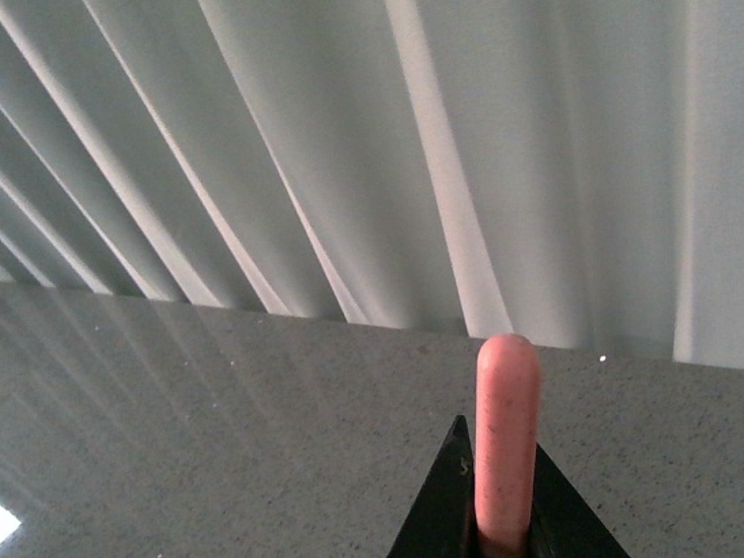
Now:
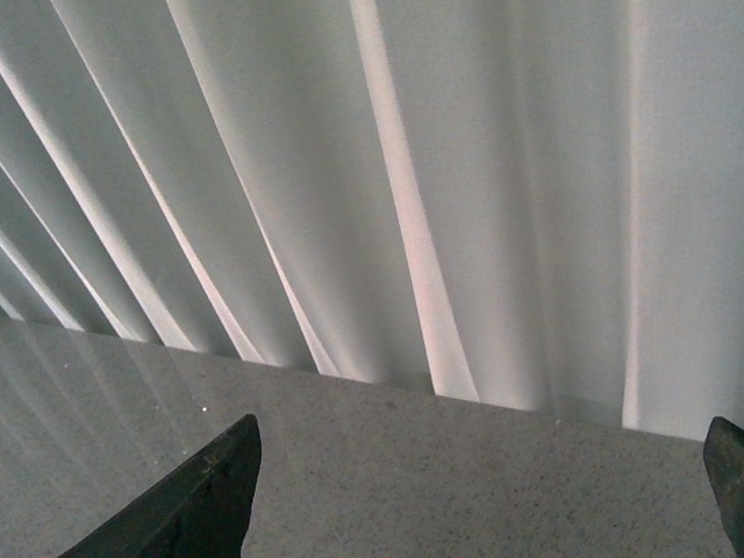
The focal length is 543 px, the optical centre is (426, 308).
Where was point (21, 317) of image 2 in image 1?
[52, 284]
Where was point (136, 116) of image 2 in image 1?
[139, 50]
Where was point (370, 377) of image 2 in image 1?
[400, 323]
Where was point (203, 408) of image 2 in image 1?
[231, 362]
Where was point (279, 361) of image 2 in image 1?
[306, 312]
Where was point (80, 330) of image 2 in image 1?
[109, 293]
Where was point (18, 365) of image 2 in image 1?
[51, 330]
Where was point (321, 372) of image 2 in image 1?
[349, 320]
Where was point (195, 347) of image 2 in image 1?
[221, 303]
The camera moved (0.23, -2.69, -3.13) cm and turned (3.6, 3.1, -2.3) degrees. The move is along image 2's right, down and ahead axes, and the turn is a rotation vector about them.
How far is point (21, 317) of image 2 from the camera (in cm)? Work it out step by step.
In image 1: (52, 284)
Lens distortion: small
Corrected for the turn = (52, 284) rotated by (-3.6, -3.1, 2.3) degrees = (8, 302)
Disparity in y = 302 − 317 = -15 px
Pixels from centre = 302 − 308 = -6 px
Depth = (focal length × move down − pixels from centre × move ahead) / disparity = (543 × (-2.69) − (-6) × (-3.13)) / (-15) = (-1460.67 − 18.78) / (-15) = -1479.45 / (-15) = 98.6 cm
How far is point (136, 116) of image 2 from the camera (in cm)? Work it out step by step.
In image 1: (139, 50)
Lens distortion: small
Corrected for the turn = (139, 50) rotated by (-3.6, -3.1, 2.3) degrees = (119, 72)
Disparity in y = 72 − 116 = -44 px
Pixels from centre = 72 − 308 = -236 px
Depth = (focal length × move down − pixels from centre × move ahead) / disparity = (543 × (-2.69) − (-236) × (-3.13)) / (-44) = (-1460.67 − 738.68) / (-44) = -2199.35 / (-44) = 50.0 cm
